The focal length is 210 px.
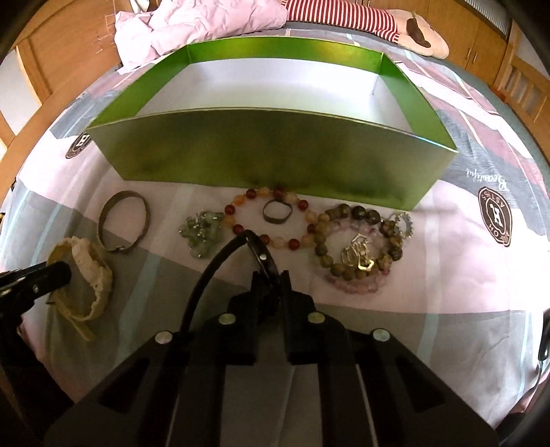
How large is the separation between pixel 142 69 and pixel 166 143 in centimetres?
48.5

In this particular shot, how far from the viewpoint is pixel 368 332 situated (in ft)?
0.359

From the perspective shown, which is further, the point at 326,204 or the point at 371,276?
the point at 326,204

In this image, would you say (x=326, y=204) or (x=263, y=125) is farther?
(x=326, y=204)

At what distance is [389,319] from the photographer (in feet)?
0.368

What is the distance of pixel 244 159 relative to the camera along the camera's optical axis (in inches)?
5.14

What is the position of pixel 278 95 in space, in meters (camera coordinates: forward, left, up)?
(0.227, -0.008, 0.158)

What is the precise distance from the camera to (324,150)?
0.113 meters

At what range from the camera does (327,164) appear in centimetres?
12.3

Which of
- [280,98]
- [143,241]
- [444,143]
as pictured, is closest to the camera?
[444,143]

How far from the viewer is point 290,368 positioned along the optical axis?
10.3cm

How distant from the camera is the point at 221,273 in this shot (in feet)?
0.430

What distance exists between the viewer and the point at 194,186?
16.4cm

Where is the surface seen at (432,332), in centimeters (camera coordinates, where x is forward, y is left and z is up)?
(10.3, -11.4, -7.7)

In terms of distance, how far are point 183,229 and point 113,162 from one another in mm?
98

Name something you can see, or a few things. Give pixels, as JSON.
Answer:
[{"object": "red-striped plush toy", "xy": [378, 20]}, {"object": "patchwork bedsheet", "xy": [463, 240]}, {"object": "crumpled lilac quilt", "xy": [193, 27]}]

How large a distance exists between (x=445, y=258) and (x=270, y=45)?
0.302 metres

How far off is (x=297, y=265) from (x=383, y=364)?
0.291ft
